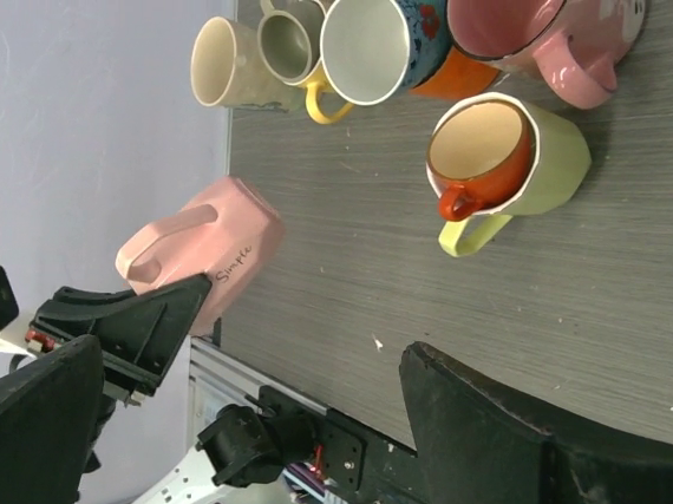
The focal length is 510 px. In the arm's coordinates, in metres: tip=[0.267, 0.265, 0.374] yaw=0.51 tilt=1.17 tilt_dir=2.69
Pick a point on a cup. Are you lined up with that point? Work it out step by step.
Cup: at (560, 154)
Spot straight below the gripper: (654, 308)
Offset right in the image ≈ -0.030 m
Offset up in the image ≈ 0.104 m
Image right, in the arm's axes = (cos(yaw), sin(yaw)) = (cos(0.51), sin(0.51)) = (0.873, 0.488)
Image up, in the arm's axes = (-sin(yaw), cos(yaw)) = (-0.488, 0.873)
Move = offset right × image right + offset up × image up = -0.030 × (0.873, 0.488) + 0.104 × (-0.488, 0.873) = (-0.077, 0.076) m
New position = tip + move = (0.267, 0.265) + (-0.077, 0.076) = (0.190, 0.341) m
Length of the move = √((-0.077)² + 0.076²) = 0.108 m
Lined up (within 0.02 m)? 0.108 ≥ 0.02, so no
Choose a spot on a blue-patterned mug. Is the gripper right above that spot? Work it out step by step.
Blue-patterned mug: at (386, 38)
Spot straight below the gripper: (654, 308)
Offset right in the image ≈ -0.123 m
Offset up in the image ≈ 0.197 m
Image right, in the arm's axes = (cos(yaw), sin(yaw)) = (cos(0.51), sin(0.51)) = (0.873, 0.488)
Image up, in the arm's axes = (-sin(yaw), cos(yaw)) = (-0.488, 0.873)
Move = offset right × image right + offset up × image up = -0.123 × (0.873, 0.488) + 0.197 × (-0.488, 0.873) = (-0.204, 0.112) m
New position = tip + move = (0.267, 0.265) + (-0.204, 0.112) = (0.063, 0.377) m
Length of the move = √((-0.204)² + 0.112²) = 0.233 m
Lined up (within 0.02 m)? 0.233 ≥ 0.02, so no
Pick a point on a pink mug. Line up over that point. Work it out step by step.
Pink mug: at (220, 239)
Spot straight below the gripper: (654, 308)
Offset right in the image ≈ -0.185 m
Offset up in the image ≈ 0.050 m
Image right, in the arm's axes = (cos(yaw), sin(yaw)) = (cos(0.51), sin(0.51)) = (0.873, 0.488)
Image up, in the arm's axes = (-sin(yaw), cos(yaw)) = (-0.488, 0.873)
Move = offset right × image right + offset up × image up = -0.185 × (0.873, 0.488) + 0.050 × (-0.488, 0.873) = (-0.186, -0.047) m
New position = tip + move = (0.267, 0.265) + (-0.186, -0.047) = (0.081, 0.218) m
Length of the move = √((-0.186)² + (-0.047)²) = 0.192 m
Already lined up (within 0.02 m)? 0.192 ≥ 0.02, so no
